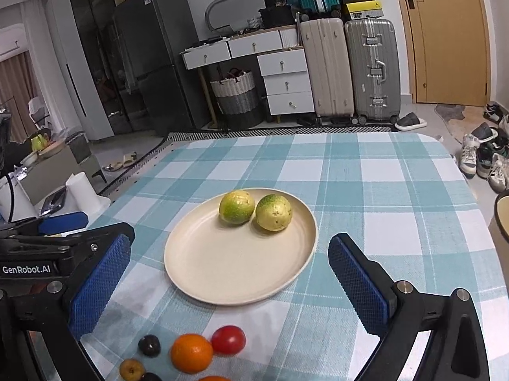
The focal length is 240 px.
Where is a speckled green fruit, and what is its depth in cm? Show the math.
Position in the image: (273, 212)
Endpoints: (255, 212), (292, 212)
Apparent size = 292 - 255 = 37 px
Physical size ≈ 4.6 cm
Distance from the camera = focal length · physical size / apparent size = 240 · 4.6 / 37 = 29.8 cm
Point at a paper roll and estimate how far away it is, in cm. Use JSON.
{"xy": [90, 203], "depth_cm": 64.2}
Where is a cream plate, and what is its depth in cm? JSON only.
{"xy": [219, 263], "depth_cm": 28.9}
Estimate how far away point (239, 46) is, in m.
1.59
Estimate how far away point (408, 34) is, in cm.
131.9
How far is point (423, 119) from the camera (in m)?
1.34
